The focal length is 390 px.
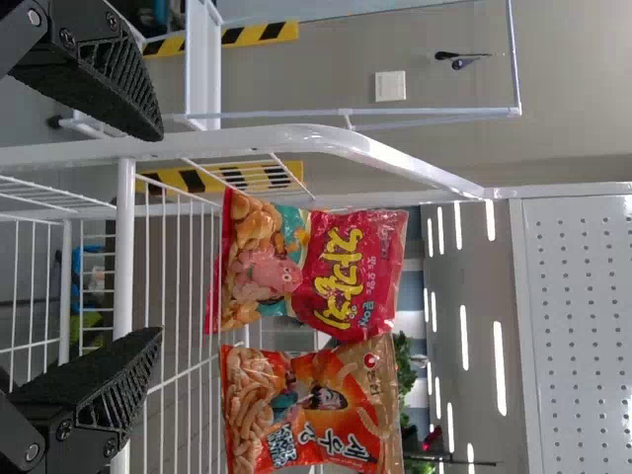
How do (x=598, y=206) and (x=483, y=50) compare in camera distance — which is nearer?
(x=598, y=206)

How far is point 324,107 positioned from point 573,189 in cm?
125.4

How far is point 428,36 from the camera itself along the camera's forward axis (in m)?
1.55

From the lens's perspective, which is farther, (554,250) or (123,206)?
(554,250)

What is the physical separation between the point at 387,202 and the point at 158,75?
162.9 cm

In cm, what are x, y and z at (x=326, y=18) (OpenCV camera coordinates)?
(4.7, -91.4, 163.6)

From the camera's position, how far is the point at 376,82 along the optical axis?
1.56 metres

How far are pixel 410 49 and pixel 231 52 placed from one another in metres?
0.77

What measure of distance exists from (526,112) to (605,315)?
123.1 centimetres

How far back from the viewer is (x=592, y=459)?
0.43 m

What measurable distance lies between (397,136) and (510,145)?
417 mm

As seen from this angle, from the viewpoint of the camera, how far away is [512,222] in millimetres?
470

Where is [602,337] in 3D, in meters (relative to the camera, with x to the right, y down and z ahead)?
(0.332, 0.120, 0.444)

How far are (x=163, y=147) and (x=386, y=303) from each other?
0.947 ft

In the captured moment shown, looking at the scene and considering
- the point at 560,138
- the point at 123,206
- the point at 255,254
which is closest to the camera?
the point at 123,206

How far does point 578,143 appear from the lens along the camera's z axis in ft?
4.61

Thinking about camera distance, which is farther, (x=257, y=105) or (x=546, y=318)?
(x=257, y=105)

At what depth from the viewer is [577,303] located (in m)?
0.45

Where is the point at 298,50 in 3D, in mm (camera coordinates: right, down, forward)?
(-70, -776, 1643)

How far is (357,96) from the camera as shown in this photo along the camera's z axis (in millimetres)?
1570

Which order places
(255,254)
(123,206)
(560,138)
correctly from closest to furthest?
(123,206) → (255,254) → (560,138)

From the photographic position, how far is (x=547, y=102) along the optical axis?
1.44 metres

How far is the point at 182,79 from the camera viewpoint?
1.72 metres
